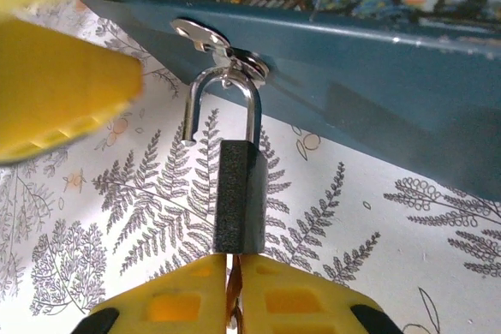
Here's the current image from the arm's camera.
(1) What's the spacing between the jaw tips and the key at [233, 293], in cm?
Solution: 0.9 cm
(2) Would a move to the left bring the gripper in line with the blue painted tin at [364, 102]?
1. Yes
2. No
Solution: 2
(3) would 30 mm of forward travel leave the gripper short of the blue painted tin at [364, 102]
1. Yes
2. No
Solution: 2
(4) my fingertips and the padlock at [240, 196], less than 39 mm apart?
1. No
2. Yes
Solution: 2
